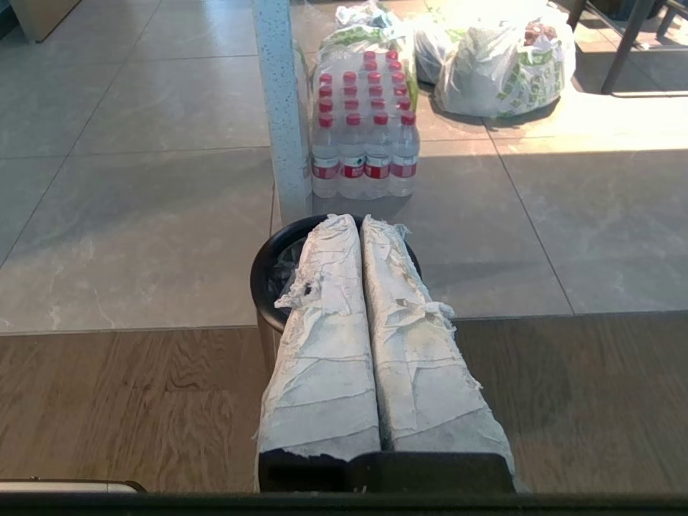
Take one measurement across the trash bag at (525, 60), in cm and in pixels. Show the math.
Real size ~ 38.8 cm
Edge pixels: (438, 77), (574, 52)
Apparent size = sqrt((574 - 438)**2 + (77 - 52)**2) = 138 px
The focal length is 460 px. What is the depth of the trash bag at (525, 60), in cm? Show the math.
Distance = focal length * real size / apparent size = 460 * 38.8 / 138 = 129.3 cm
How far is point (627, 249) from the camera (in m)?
1.026
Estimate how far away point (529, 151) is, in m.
1.285
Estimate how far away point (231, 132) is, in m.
1.385
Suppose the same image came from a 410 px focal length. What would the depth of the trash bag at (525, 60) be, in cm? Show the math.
Distance = focal length * real size / apparent size = 410 * 38.8 / 138 = 115.3 cm
